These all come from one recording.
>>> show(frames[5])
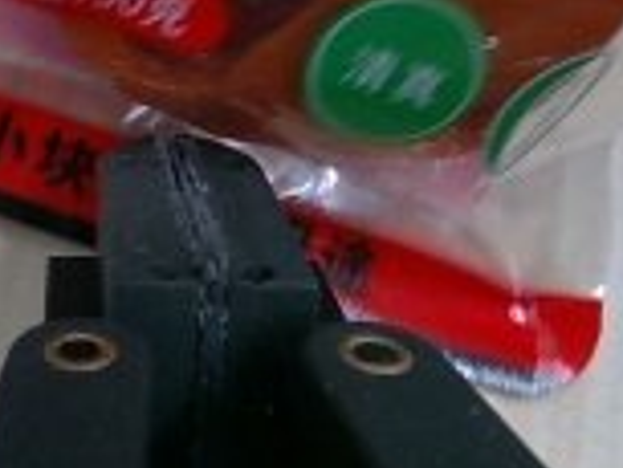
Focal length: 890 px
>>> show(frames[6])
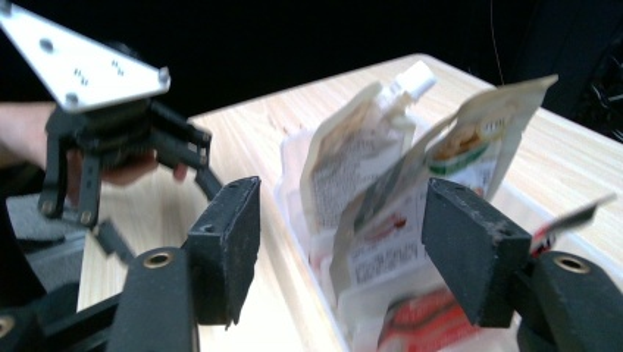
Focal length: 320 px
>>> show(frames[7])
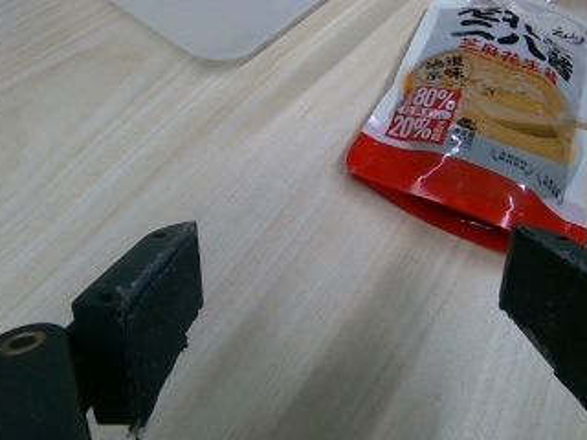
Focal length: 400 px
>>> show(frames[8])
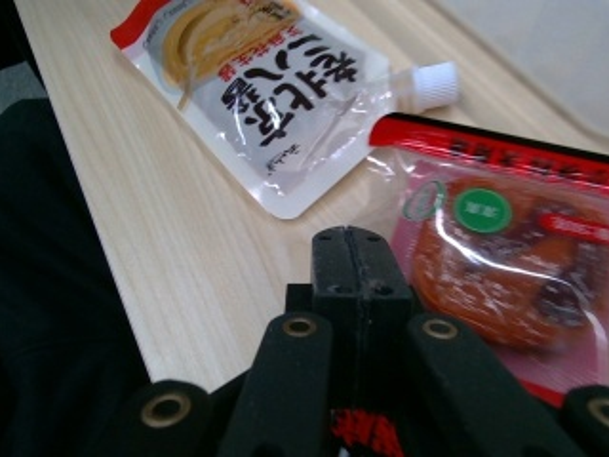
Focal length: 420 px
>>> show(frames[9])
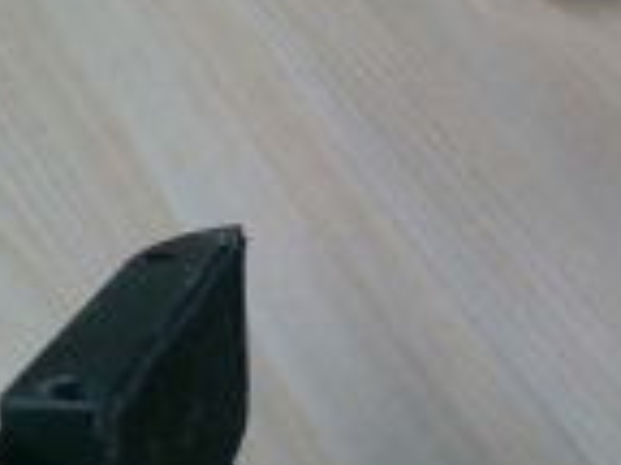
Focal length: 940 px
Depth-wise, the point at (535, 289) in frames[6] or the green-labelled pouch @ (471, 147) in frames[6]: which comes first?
That's the point at (535, 289) in frames[6].
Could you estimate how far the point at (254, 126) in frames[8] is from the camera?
180 millimetres from the camera.
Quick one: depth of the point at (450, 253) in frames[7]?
The camera is 146 millimetres from the point at (450, 253) in frames[7].
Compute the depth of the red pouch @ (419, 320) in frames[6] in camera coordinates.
The depth is 157 millimetres.
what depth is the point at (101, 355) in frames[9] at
The depth is 75 millimetres.
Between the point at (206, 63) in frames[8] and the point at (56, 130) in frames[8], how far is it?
Around 157 millimetres, point to point.
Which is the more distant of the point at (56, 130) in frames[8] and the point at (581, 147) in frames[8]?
The point at (56, 130) in frames[8] is further.
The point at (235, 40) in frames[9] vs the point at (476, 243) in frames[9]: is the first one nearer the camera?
no
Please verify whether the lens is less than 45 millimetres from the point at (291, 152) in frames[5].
no
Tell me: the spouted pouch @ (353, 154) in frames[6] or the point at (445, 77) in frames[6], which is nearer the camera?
I'd say the spouted pouch @ (353, 154) in frames[6].
